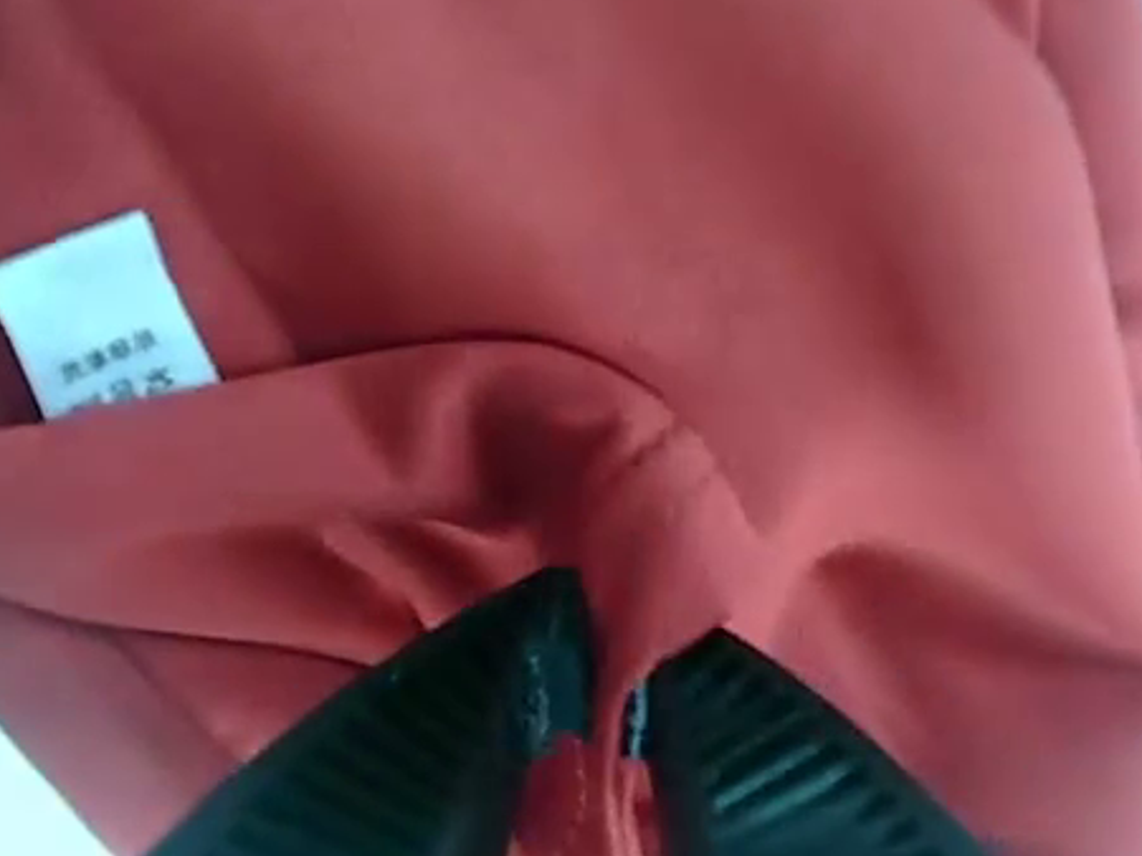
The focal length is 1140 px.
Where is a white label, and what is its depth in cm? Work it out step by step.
Position in the image: (100, 320)
Endpoints: (58, 238), (129, 398)
Size in the image = sqrt((129 - 58)**2 + (398 - 238)**2) = 175 px
Actual size ~ 1.9 cm
Distance = focal length * actual size / size in the image = 1140 * 1.9 / 175 = 12.4 cm
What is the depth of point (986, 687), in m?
0.15
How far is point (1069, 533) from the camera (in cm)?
14.1
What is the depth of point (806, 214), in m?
0.13
